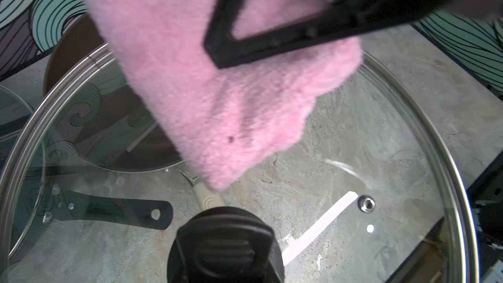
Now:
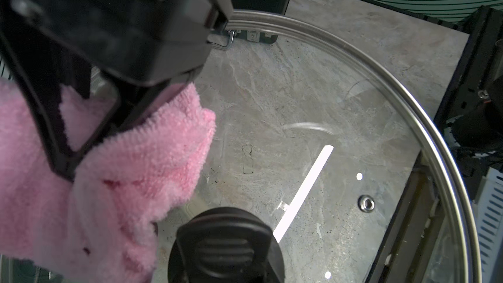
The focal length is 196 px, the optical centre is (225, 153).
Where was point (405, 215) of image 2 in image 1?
[405, 277]
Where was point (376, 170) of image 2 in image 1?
[391, 224]
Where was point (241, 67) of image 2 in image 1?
hidden
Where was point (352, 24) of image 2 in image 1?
[416, 66]
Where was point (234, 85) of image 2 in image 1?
hidden
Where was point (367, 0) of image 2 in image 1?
[439, 46]
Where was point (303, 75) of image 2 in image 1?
[350, 102]
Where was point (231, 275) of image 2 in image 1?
moved
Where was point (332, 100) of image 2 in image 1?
[371, 138]
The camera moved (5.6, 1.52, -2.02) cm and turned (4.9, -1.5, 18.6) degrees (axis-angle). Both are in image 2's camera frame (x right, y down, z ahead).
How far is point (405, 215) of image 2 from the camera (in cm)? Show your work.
Match in image 1: (405, 277)
Lens distortion: small, but non-square pixels can throw off triangulation
Estimated depth ~ 31.0 cm
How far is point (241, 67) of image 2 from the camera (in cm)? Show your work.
Match in image 1: hidden, so can't triangulate
Estimated depth ~ 44.6 cm
